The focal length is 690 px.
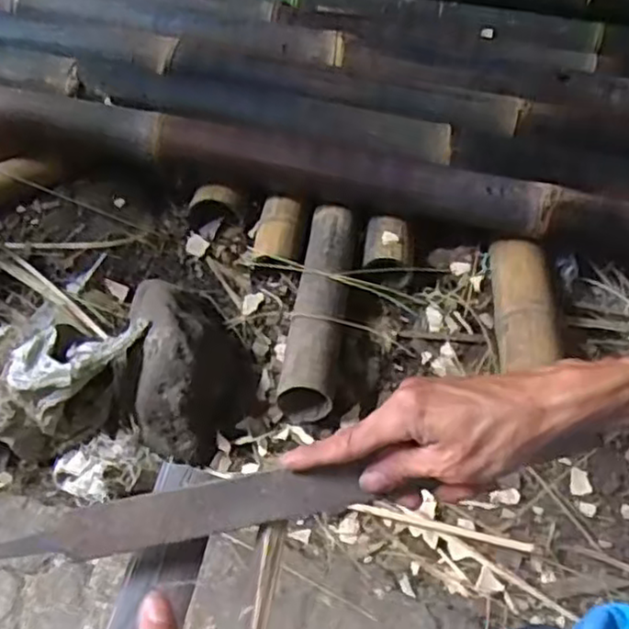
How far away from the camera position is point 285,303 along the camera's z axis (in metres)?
0.860

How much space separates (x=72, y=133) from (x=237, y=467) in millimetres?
471

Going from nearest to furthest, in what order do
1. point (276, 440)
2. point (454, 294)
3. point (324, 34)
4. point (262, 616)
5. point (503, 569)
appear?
point (262, 616) < point (503, 569) < point (276, 440) < point (454, 294) < point (324, 34)

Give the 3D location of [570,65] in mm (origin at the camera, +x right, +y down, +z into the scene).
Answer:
(377, -366, 1012)

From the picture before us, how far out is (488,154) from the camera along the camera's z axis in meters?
0.889

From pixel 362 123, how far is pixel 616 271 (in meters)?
0.394

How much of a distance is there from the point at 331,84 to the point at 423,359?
0.404 meters

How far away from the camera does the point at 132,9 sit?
3.390ft

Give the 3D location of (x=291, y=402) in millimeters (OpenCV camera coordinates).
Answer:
(-25, 96, 753)

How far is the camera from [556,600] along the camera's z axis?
2.226 ft

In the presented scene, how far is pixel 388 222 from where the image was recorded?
89.1cm

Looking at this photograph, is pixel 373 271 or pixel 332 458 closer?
pixel 332 458

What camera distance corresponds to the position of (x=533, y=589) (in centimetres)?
68.0

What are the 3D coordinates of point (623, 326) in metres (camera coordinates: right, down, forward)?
(0.407, 0.016, 0.905)

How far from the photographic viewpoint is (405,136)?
917 mm

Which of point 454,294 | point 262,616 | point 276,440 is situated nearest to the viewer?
point 262,616

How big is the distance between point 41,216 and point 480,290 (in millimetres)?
603

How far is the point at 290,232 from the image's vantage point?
2.871ft

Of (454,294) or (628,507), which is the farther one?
(454,294)

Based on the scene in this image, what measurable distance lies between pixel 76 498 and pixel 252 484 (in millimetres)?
433

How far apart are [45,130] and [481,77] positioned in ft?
1.975

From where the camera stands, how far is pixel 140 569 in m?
0.391

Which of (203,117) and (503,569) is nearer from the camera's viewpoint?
(503,569)
